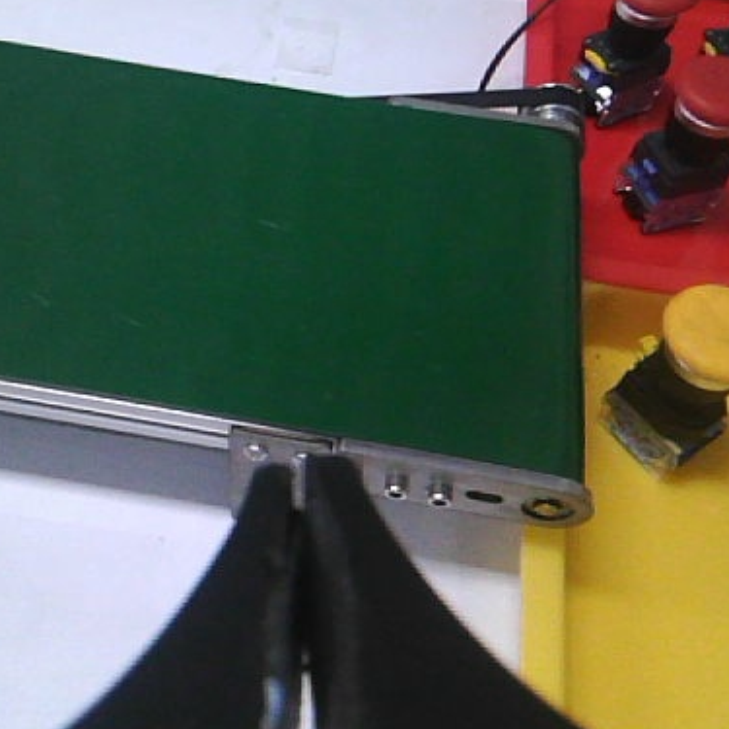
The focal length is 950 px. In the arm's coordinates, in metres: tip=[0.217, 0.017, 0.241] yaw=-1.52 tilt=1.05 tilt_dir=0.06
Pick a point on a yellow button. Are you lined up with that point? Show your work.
Yellow button: at (722, 337)
Where the gripper would land if lowered straight down: below the image
Error right in the image ~ 0.135 m
Error up in the image ~ 0.131 m
Image right, in the arm's axes = (cos(yaw), sin(yaw)) = (cos(-1.52), sin(-1.52)) = (0.051, -0.999)
Image up, in the arm's axes = (-sin(yaw), cos(yaw)) = (0.999, 0.051)
Move = error right * image right + error up * image up = 0.135 * (0.051, -0.999) + 0.131 * (0.999, 0.051) = (0.138, -0.128) m
New position = tip + move = (0.217, 0.017) + (0.138, -0.128) = (0.355, -0.111) m
Distance to move = sqrt(0.138**2 + (-0.128)**2) = 0.188 m
Lined up (within 0.02 m)? 0.188 >= 0.02, so no
